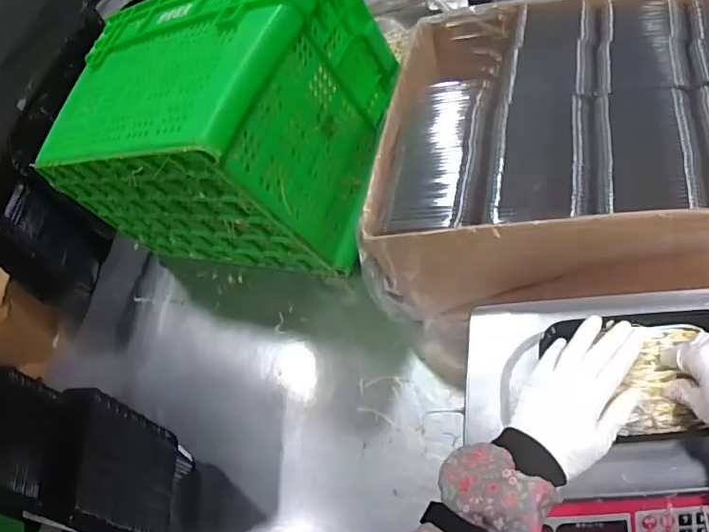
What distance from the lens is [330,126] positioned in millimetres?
809

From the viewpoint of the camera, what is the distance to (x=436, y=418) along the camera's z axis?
2.343ft

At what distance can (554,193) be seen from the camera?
0.58 meters

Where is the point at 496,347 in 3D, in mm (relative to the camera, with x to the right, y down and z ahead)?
(150, 87, 606)

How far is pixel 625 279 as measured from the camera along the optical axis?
598 millimetres

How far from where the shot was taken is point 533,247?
0.58m

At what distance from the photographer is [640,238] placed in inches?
21.03

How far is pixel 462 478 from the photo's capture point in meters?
0.41

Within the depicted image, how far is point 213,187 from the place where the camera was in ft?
2.42

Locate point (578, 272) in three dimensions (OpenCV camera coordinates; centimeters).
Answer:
(24.9, 0.6, 62.0)

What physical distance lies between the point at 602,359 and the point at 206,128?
1.591 ft

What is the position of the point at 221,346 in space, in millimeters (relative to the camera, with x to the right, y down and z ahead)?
(-223, 121, 940)

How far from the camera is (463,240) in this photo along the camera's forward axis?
0.60 metres

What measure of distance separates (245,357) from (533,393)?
1.760ft
